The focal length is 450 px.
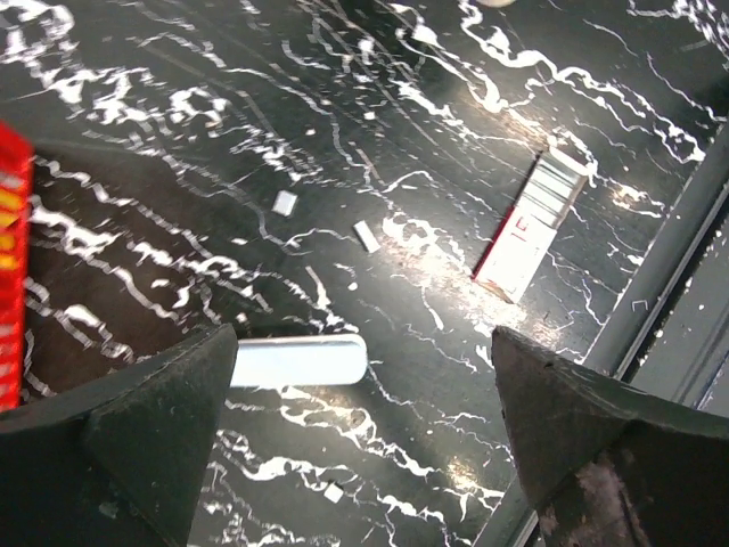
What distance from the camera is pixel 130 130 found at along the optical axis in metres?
0.341

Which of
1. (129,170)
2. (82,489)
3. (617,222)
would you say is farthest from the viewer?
(617,222)

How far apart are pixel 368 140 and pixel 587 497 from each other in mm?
311

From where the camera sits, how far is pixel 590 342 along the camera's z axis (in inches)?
14.51

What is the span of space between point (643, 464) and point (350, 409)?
0.989 feet

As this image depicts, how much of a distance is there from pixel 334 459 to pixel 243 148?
257mm

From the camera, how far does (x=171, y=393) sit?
102 millimetres

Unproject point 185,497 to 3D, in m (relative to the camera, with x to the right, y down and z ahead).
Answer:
(-0.046, 0.055, 0.111)

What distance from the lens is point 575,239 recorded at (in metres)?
0.367

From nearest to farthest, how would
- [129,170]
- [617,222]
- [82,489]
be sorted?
[82,489] → [129,170] → [617,222]

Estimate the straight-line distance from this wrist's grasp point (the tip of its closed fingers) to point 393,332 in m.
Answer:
0.210

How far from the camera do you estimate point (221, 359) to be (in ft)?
0.451

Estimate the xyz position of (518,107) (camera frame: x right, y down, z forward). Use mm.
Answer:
(125, -140, 363)

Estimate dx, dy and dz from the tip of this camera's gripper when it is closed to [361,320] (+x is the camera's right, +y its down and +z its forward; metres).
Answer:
(-0.002, 0.015, 0.206)

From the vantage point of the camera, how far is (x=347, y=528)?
0.355m

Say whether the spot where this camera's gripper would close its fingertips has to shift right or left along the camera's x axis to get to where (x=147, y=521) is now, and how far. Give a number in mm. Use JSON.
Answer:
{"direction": "left", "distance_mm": 44}

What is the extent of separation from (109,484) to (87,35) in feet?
1.254

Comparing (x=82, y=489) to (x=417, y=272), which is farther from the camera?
(x=417, y=272)

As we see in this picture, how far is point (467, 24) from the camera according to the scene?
14.13 inches

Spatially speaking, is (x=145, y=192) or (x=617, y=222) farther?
(x=617, y=222)

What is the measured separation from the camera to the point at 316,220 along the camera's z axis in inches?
13.85

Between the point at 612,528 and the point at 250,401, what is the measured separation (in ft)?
1.011

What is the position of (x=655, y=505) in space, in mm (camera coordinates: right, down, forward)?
(43, 34, 66)

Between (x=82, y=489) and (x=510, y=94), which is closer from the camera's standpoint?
(x=82, y=489)

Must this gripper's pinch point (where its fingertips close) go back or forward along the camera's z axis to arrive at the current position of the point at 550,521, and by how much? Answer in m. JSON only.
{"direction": "back", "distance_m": 0.047}

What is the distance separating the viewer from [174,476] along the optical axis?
0.343 feet

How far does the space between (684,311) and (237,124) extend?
401 millimetres
